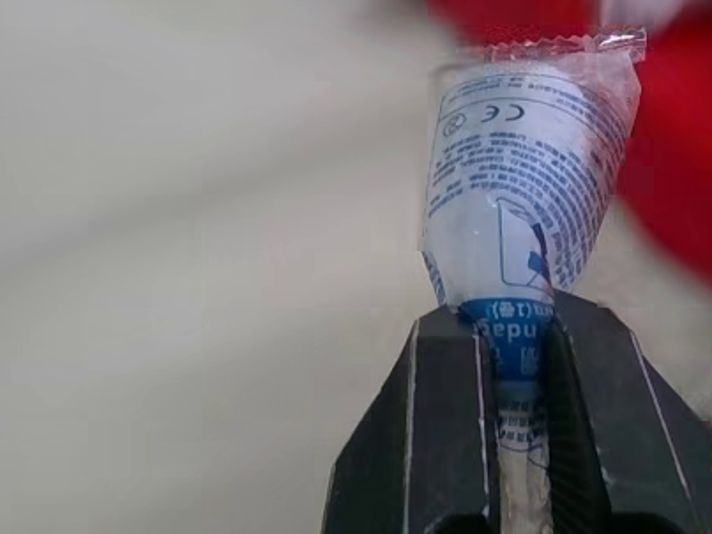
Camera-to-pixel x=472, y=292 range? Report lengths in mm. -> 84
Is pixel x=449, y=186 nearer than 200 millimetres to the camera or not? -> Yep
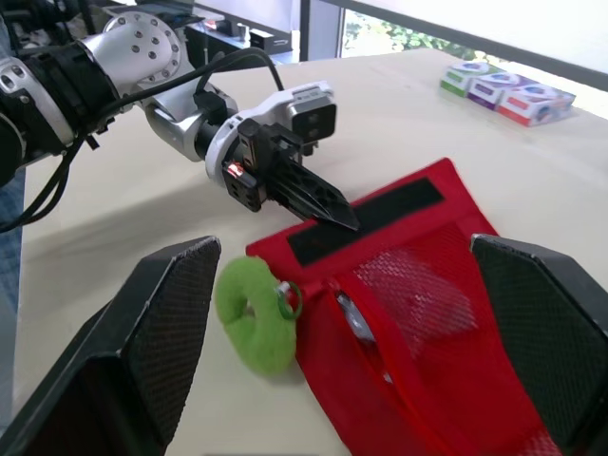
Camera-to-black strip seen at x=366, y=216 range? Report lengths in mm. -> 267
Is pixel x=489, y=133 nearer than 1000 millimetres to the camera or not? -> Yep
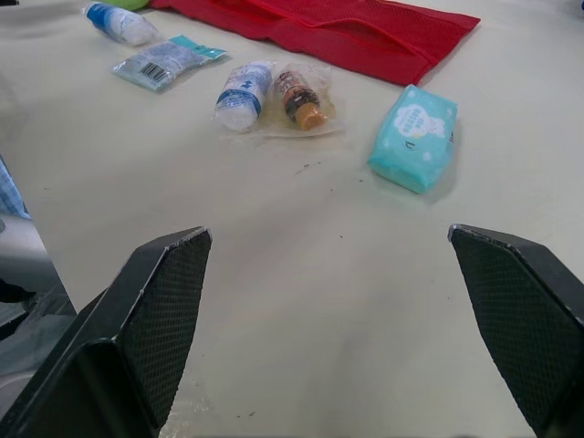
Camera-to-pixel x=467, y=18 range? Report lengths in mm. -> 389
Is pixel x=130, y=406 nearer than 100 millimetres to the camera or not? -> Yep
